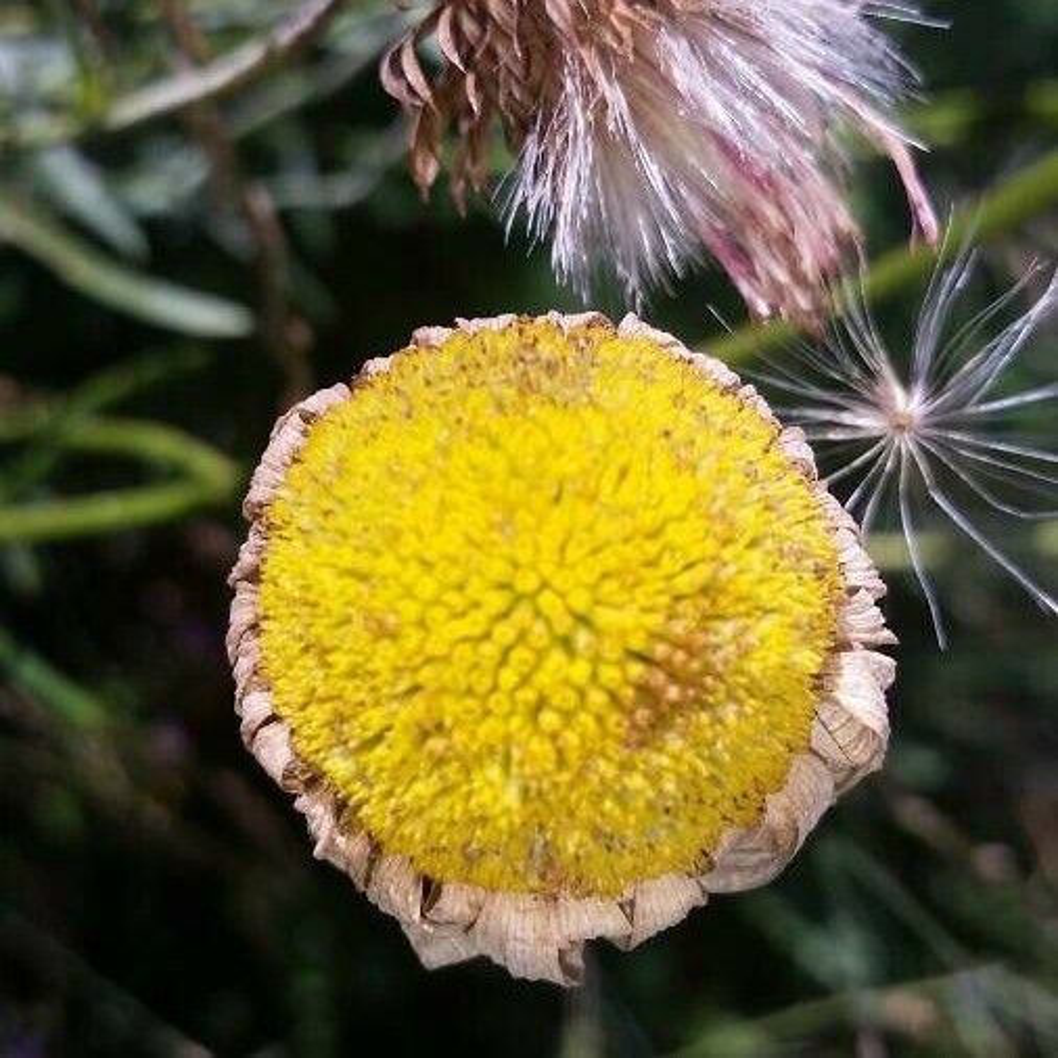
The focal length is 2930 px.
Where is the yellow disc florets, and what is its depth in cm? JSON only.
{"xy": [548, 609], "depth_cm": 7.7}
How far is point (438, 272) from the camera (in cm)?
13.4
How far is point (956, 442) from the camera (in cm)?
8.9
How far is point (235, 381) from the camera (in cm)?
13.0
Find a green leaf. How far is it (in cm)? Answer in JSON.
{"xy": [88, 199], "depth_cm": 12.1}
